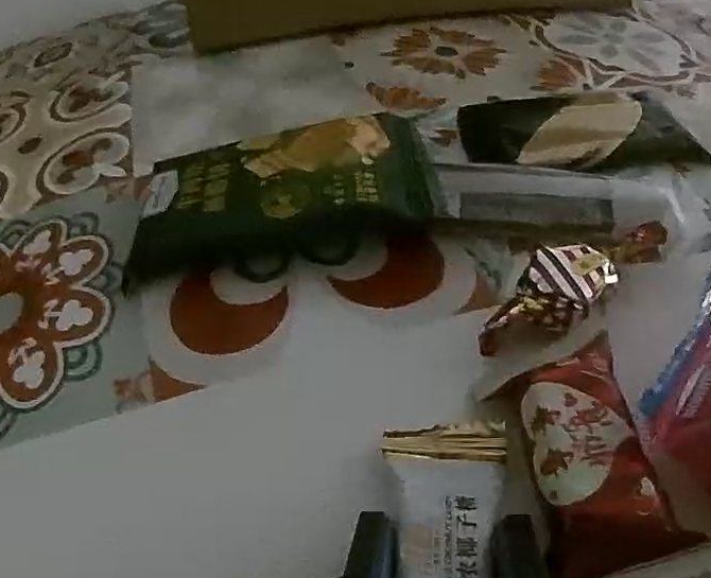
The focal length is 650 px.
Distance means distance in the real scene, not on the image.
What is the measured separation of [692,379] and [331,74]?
0.20 meters

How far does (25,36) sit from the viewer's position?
0.34m

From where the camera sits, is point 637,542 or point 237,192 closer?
point 637,542

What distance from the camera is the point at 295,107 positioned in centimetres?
24.3

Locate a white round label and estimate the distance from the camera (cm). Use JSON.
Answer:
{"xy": [585, 460], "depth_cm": 11.3}

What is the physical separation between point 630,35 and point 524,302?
0.22 meters

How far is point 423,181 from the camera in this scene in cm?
17.6

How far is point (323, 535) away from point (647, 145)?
168 mm

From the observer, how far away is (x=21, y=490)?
5.33 inches

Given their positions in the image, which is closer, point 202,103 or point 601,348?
point 601,348

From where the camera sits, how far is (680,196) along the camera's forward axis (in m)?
0.20

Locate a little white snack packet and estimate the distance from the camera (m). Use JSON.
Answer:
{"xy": [447, 545], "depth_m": 0.111}

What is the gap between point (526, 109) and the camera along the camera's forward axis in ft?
0.70

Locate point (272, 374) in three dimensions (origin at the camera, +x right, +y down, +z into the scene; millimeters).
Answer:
(-20, 20, 155)

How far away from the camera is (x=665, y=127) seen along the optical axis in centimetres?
21.2

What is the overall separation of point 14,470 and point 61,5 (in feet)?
1.14

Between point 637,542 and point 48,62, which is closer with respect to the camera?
point 637,542

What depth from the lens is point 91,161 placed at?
0.23 metres

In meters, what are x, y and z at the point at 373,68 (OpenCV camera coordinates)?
(0.005, -0.093, 0.264)
